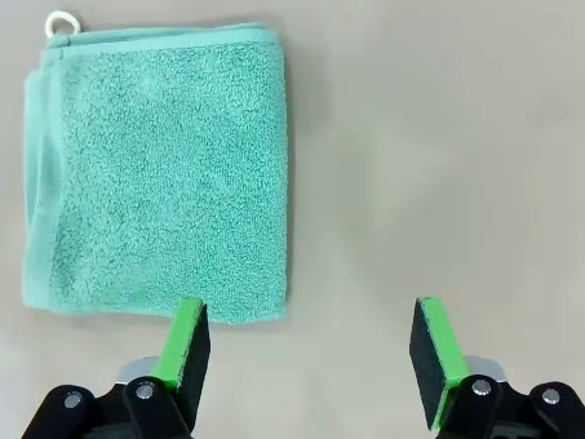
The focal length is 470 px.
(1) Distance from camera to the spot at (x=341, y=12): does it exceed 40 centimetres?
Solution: No
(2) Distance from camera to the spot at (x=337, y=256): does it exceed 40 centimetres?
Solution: No
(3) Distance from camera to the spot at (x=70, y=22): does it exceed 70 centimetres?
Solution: No
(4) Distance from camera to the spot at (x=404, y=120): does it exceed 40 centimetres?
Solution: No
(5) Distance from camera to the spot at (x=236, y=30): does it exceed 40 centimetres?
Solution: No
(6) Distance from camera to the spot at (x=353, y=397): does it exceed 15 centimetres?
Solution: Yes
